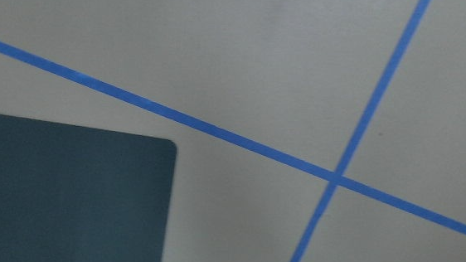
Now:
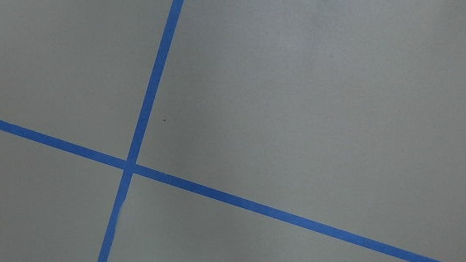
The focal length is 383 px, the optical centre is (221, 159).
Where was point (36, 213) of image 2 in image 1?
[229, 220]
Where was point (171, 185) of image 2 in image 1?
[374, 199]
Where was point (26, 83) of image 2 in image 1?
[241, 86]
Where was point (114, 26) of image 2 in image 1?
[345, 34]
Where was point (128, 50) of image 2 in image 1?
[355, 61]
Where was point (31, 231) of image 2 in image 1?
[220, 238]
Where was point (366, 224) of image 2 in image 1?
out of view
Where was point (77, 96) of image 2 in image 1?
[294, 103]
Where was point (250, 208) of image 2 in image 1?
[450, 226]
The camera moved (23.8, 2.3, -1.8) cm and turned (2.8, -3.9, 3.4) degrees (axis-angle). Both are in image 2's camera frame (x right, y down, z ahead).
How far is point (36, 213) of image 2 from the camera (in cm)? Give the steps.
In image 1: (229, 220)
Lens distortion: small
With the camera's turn undone = (229, 220) rotated by (-2.8, 3.9, -3.4) degrees = (260, 238)
Parallax in x = 260 - 36 = 224 px
Pixels from centre = 260 - 221 = 39 px
Depth = (focal length · move right - pixels from centre · move ahead) / parallax = (383 · 23.8 - 39 · (-1.8)) / 224 = (9115.4 - (-70.2)) / 224 = 9185.6 / 224 = 41.0 cm
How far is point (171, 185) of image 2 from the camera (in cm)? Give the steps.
In image 1: (374, 199)
Lens distortion: small
With the camera's turn undone = (374, 199) rotated by (-2.8, 3.9, -3.4) degrees = (409, 209)
Parallax in x = 409 - 171 = 238 px
Pixels from centre = 409 - 221 = 188 px
Depth = (focal length · move right - pixels from centre · move ahead) / parallax = (383 · 23.8 - 188 · (-1.8)) / 238 = (9115.4 - (-338.4)) / 238 = 9453.8 / 238 = 39.7 cm
